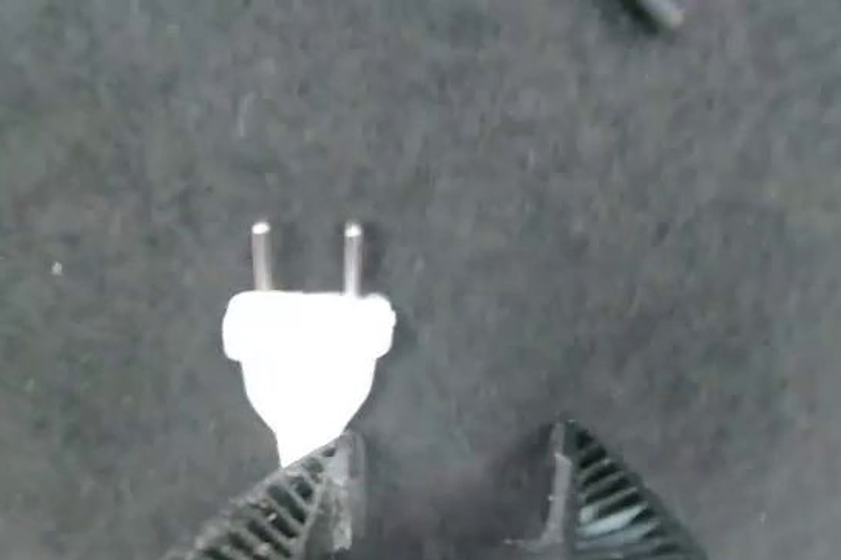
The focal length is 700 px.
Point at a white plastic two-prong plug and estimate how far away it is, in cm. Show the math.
Pixel: (306, 347)
Edge pixels: (232, 358), (386, 299)
Span in pixels = √((386 - 232)² + (358 - 299)²) = 165 px
True span ≈ 2.6 cm
Distance = focal length × true span / span in pixels = 700 × 2.6 / 165 = 11.0 cm
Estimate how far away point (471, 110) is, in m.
0.099
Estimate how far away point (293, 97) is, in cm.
9.7
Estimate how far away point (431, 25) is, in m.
0.094
